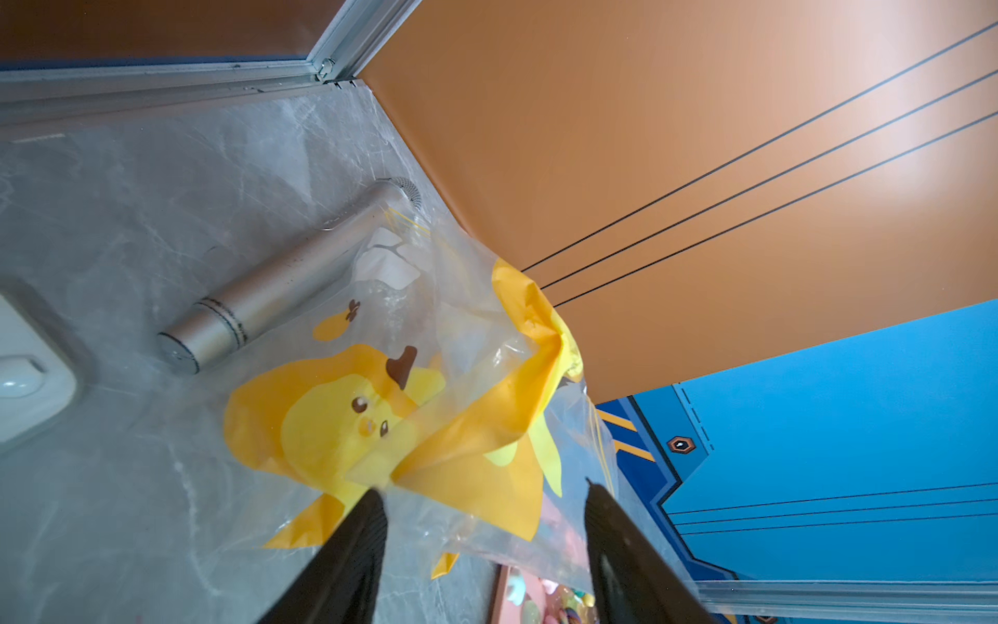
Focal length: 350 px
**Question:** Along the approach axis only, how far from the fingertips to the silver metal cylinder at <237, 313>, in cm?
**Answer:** 10.2 centimetres

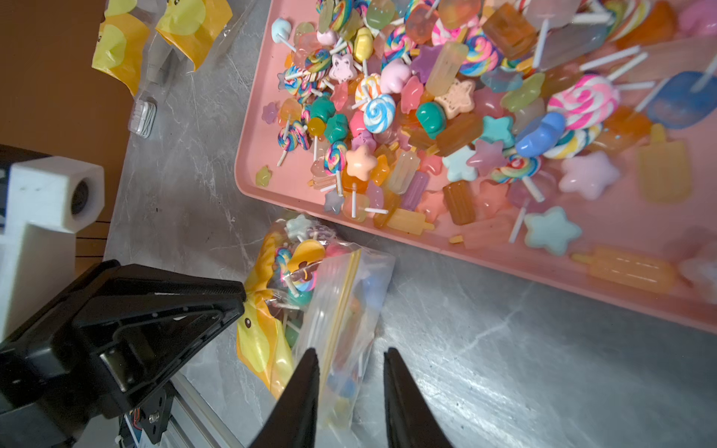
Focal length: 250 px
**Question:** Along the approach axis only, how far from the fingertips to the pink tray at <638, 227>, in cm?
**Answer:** 4.8 centimetres

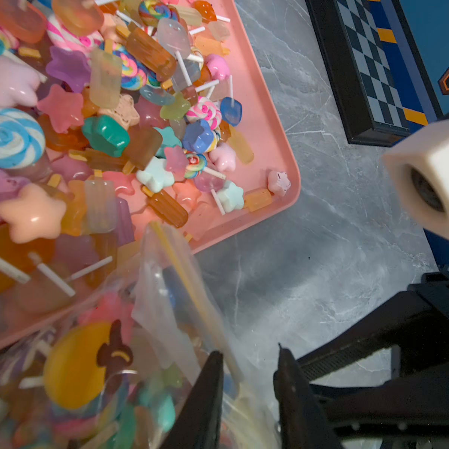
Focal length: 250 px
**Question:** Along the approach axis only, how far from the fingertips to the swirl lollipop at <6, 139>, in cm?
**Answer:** 5.6 centimetres

